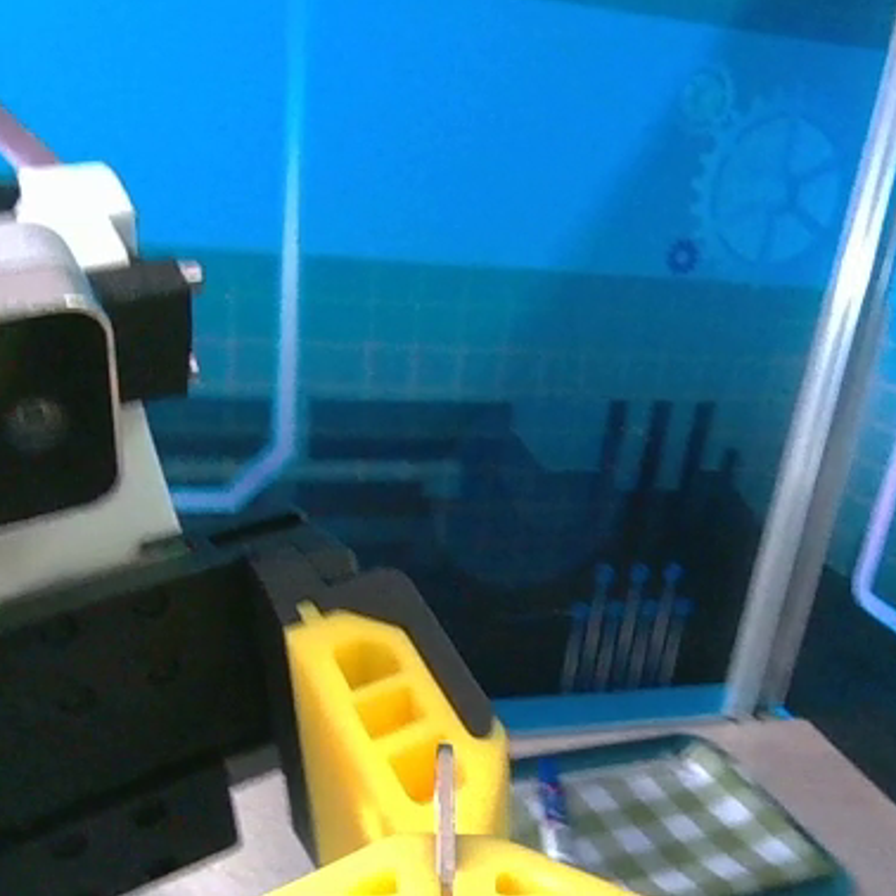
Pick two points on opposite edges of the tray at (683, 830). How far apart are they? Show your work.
Actual size ≈ 25.4 cm
Edges: (540, 761), (850, 894)
Apparent size = √((850 − 540)² + (894 − 761)²) = 337 px
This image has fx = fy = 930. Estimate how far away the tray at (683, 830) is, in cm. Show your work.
Distance = focal length × actual size / apparent size = 930 × 25.4 / 337 = 70.1 cm
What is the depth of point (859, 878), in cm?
71.8
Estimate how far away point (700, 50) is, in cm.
71.5
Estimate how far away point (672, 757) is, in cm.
82.3
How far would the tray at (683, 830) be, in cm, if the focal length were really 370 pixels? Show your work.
Distance = focal length × actual size / apparent size = 370 × 25.4 / 337 = 27.9 cm
